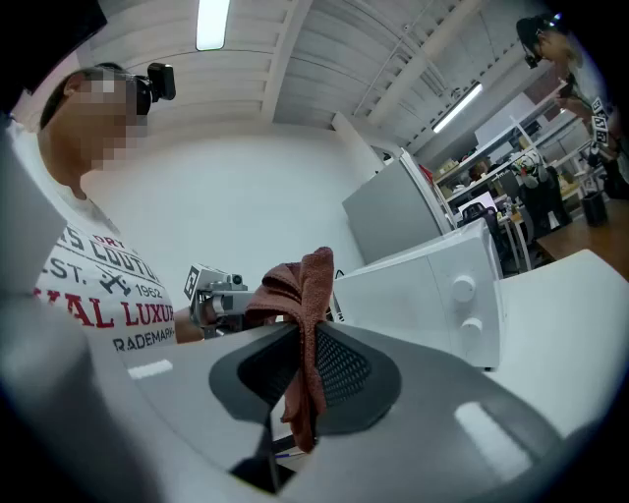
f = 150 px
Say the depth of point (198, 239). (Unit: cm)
78.5 cm
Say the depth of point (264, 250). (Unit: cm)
91.0 cm
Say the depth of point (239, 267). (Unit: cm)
81.9 cm
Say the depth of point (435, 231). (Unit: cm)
63.1 cm
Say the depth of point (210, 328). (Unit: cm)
20.5 cm
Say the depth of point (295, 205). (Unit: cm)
109.6 cm
